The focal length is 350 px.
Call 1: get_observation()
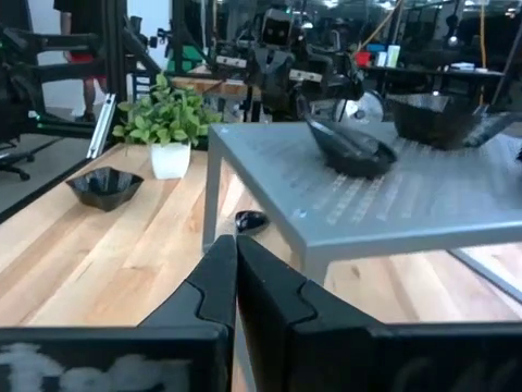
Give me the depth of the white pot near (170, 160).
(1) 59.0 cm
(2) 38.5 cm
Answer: 1
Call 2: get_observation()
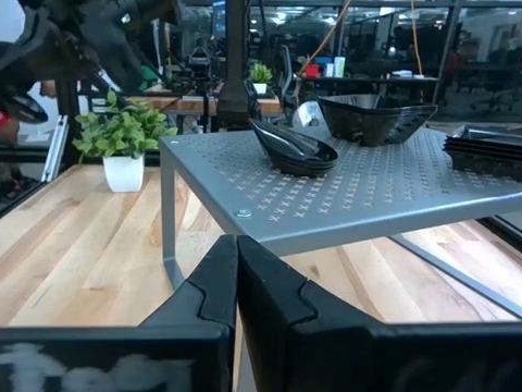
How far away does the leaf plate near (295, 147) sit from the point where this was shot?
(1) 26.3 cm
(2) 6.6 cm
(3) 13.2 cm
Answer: 1
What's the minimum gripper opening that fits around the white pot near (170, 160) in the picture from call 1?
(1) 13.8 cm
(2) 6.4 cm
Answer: 2
